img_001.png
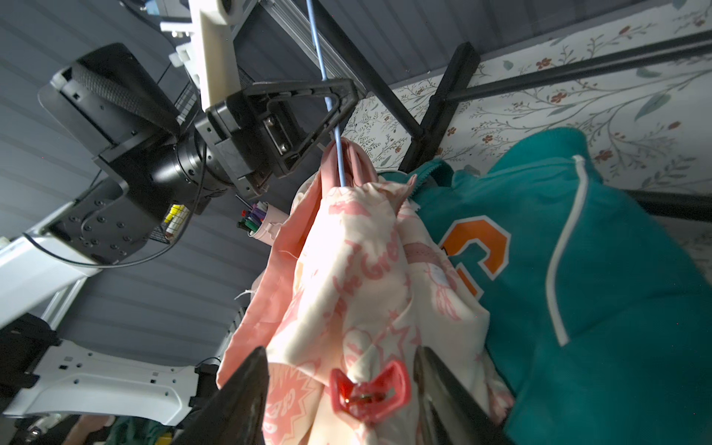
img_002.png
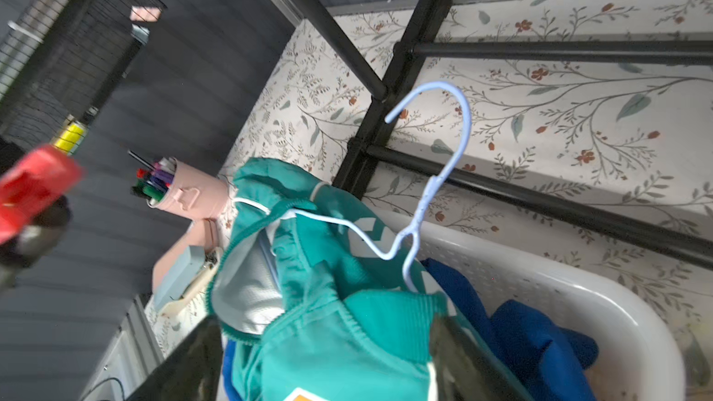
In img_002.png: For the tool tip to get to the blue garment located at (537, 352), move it 12.1 cm right, 9.0 cm down and 5.3 cm forward.
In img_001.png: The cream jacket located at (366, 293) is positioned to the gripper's right.
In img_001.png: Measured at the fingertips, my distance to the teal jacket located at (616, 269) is 14.6 cm.
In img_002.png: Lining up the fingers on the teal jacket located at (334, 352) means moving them 0.1 cm right and 8.3 cm down.
